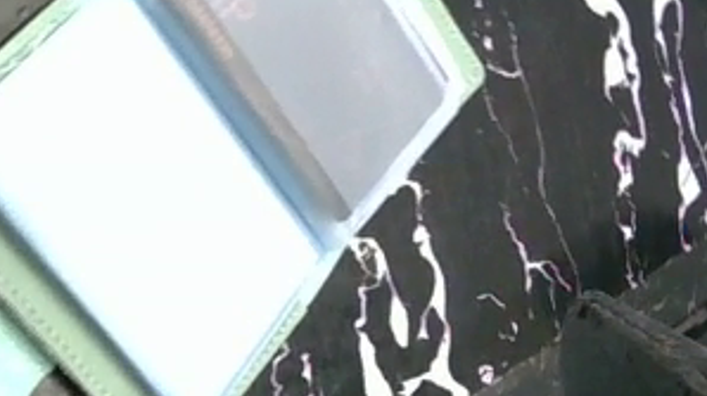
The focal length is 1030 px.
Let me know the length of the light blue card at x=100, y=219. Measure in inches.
Probably 4 in.
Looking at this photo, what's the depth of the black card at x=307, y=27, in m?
About 0.27 m.
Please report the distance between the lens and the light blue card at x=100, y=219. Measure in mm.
Around 234 mm.
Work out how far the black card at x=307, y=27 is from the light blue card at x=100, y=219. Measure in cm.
Just about 8 cm.
